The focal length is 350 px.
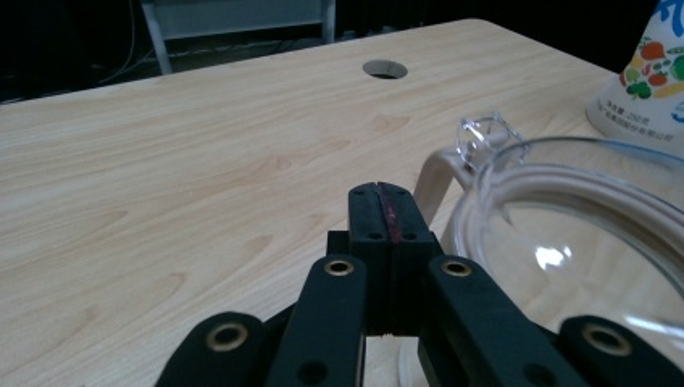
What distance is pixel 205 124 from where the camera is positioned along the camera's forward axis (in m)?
0.285

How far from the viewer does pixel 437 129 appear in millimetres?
302

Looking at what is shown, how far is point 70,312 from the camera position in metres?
0.167

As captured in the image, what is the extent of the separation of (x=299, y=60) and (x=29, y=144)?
0.817 ft

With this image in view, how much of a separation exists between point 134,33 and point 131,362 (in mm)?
1610

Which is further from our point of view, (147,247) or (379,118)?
(379,118)

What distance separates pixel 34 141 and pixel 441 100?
33.8 centimetres

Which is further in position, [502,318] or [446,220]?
[446,220]

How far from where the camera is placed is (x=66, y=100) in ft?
0.975

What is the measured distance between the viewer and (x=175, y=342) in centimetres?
16.0

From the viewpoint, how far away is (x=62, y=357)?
0.153 m

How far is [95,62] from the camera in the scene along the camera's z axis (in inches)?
55.14

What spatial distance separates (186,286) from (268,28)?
1.704 metres

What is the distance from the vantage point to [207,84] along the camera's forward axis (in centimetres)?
33.2

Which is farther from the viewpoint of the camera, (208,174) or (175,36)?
(175,36)

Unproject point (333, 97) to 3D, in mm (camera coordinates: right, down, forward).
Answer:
(-9, -91, 330)

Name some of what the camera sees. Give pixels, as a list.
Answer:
- small clear faceted knob [486, 131]

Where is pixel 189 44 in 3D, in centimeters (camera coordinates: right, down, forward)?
(-62.6, -61.3, 142.5)
